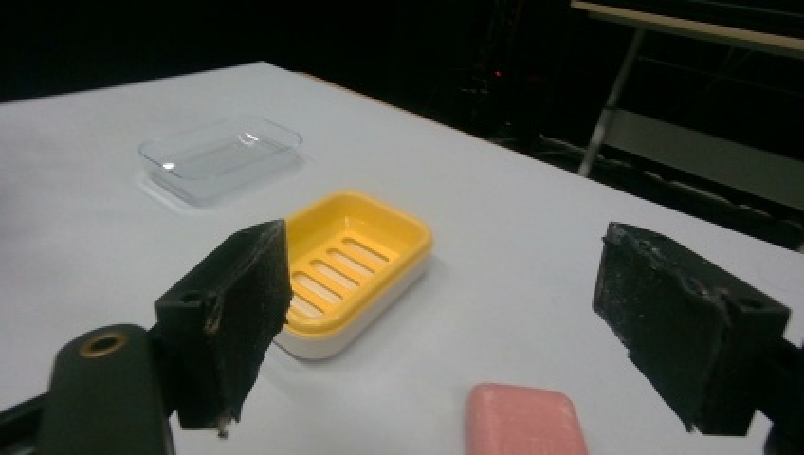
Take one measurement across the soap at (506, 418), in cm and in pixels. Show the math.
Physical size: about 5.4 cm
Endpoints: (467, 418), (577, 418)
Size in the image = 577 - 467 = 110 px
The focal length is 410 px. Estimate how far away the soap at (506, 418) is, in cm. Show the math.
Depth = focal length * physical size / size in the image = 410 * 5.4 / 110 = 20.1 cm
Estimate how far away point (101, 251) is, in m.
0.296
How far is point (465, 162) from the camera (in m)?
0.483
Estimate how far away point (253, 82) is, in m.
0.623
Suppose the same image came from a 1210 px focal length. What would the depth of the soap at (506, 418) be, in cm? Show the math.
Depth = focal length * physical size / size in the image = 1210 * 5.4 / 110 = 59.4 cm
